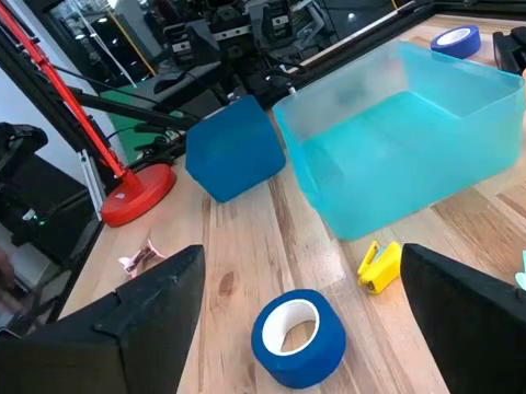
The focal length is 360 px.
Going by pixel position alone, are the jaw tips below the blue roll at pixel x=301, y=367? no
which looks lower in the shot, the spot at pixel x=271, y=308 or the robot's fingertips the spot at pixel x=271, y=308
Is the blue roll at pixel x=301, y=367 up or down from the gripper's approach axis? down
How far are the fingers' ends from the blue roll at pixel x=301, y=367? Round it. 15 cm
